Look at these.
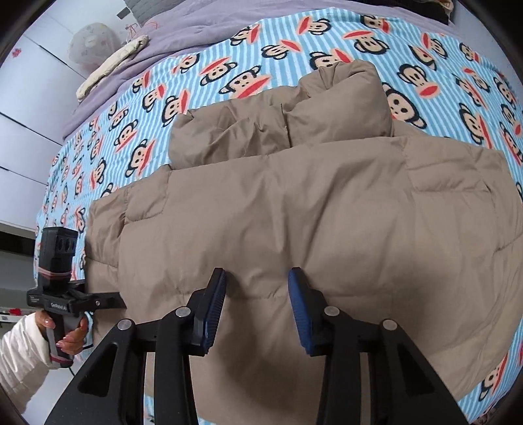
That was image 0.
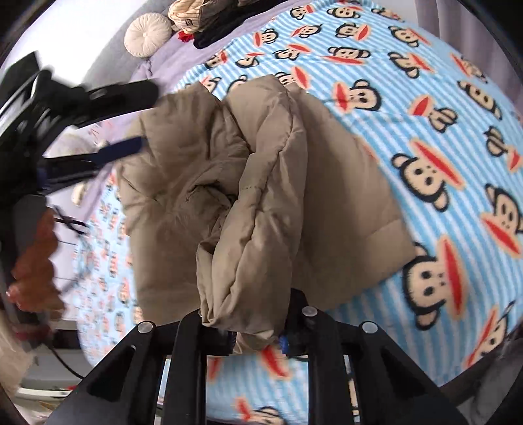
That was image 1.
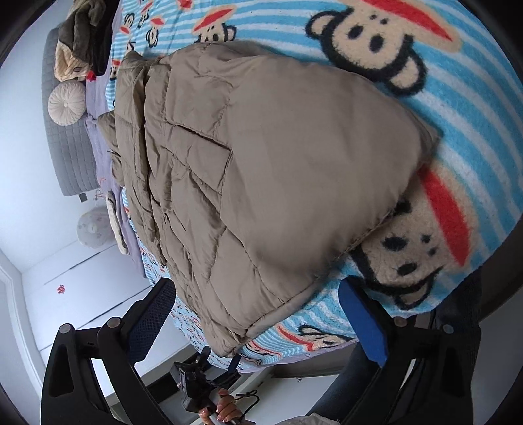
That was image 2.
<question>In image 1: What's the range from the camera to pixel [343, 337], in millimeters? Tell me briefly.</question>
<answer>About 65mm.</answer>
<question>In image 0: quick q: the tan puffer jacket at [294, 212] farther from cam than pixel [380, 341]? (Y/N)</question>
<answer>Y.</answer>
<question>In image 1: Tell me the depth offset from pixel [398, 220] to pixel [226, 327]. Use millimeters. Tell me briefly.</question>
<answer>Close to -74mm.</answer>
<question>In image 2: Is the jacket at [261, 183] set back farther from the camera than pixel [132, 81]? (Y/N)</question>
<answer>N.</answer>
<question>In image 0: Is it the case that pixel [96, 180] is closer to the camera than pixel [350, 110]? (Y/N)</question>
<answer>N.</answer>
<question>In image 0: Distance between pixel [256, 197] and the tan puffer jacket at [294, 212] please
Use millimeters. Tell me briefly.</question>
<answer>26mm</answer>
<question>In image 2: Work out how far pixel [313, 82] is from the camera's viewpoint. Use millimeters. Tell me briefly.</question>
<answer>Approximately 62mm.</answer>
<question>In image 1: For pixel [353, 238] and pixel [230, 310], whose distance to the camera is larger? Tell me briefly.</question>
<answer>It would be pixel [353, 238].</answer>
